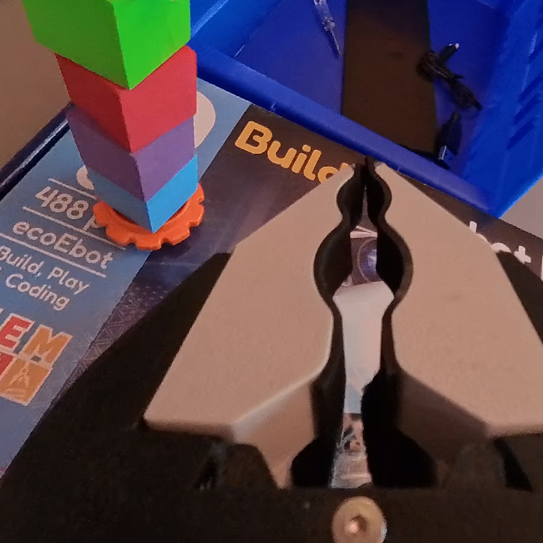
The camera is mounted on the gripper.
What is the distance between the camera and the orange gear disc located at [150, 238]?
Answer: 18.9 cm
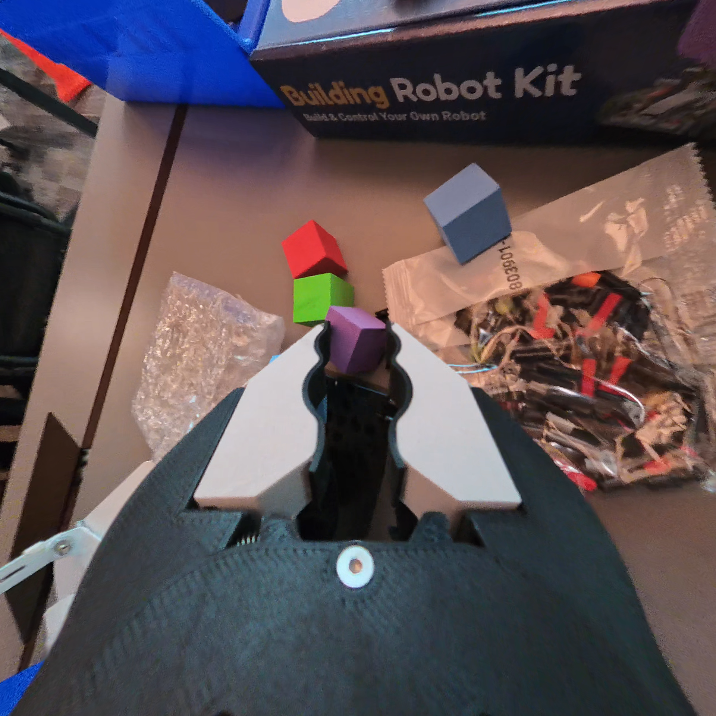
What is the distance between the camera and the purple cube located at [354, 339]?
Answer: 14.1 cm
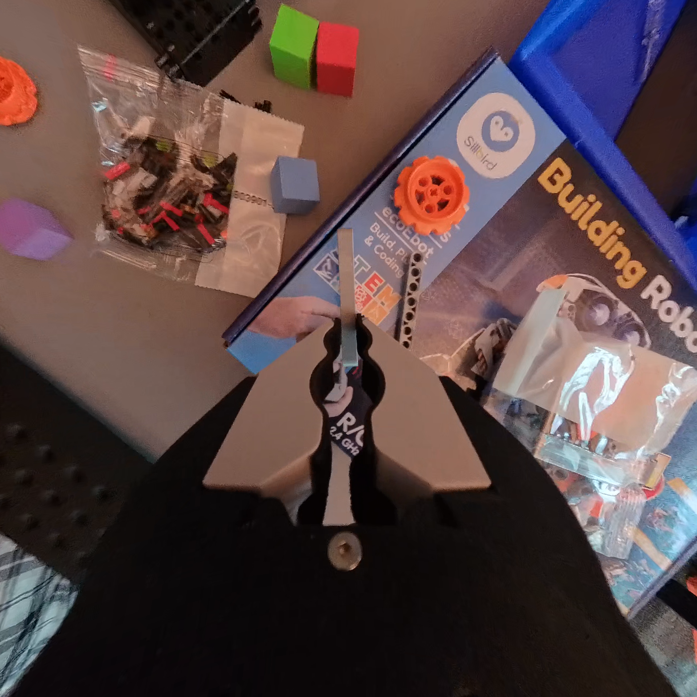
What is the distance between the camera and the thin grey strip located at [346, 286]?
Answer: 15.4 cm
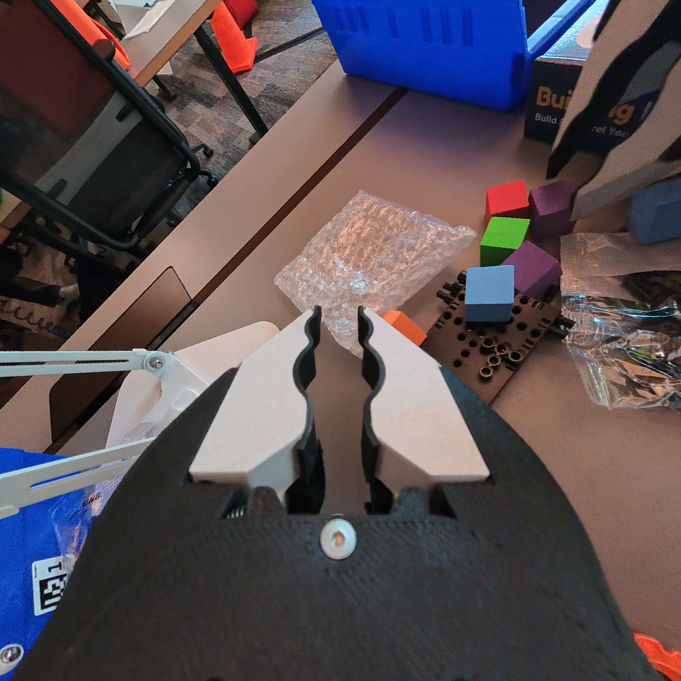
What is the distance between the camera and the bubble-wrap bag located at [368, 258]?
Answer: 23.3 cm
